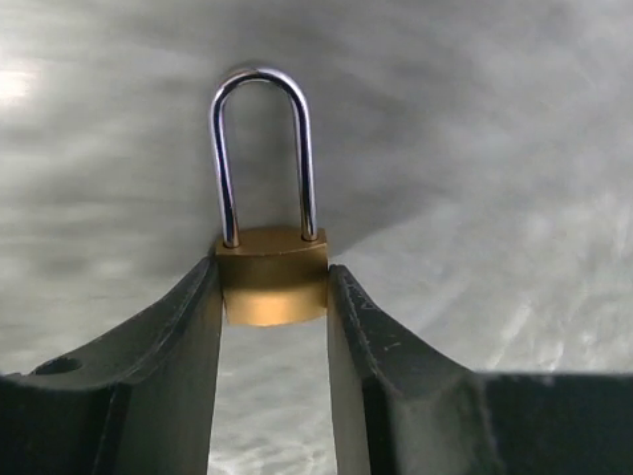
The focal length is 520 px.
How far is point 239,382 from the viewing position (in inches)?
7.54

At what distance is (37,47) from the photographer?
0.10 metres

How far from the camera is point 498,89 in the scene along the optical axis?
0.14 m

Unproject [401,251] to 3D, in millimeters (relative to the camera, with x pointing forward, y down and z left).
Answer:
(167, 4, -27)

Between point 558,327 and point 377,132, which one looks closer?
point 377,132

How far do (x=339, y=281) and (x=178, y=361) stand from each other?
0.05 meters

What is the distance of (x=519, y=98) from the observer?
0.459 feet

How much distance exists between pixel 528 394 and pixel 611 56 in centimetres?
13.6

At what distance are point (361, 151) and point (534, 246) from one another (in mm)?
81

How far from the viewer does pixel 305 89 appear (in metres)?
0.12

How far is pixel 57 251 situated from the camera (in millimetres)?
135

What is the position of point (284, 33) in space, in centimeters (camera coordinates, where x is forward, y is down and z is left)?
(11.3, -4.5, 0.7)

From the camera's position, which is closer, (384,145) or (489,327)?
(384,145)

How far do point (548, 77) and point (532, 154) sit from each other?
0.97 inches

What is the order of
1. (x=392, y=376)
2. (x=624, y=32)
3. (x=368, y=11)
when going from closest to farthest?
(x=392, y=376), (x=368, y=11), (x=624, y=32)

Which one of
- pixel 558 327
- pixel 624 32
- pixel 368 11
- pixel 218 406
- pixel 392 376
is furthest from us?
pixel 558 327

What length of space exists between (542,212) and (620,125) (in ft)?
0.11

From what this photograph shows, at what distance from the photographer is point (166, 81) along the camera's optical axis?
0.11 meters

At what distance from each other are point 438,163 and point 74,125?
95 mm

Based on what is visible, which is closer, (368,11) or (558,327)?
(368,11)

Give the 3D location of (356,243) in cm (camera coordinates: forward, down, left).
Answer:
(16.0, 0.2, -1.2)

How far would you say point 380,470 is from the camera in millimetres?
64

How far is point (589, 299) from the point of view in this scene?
0.700ft
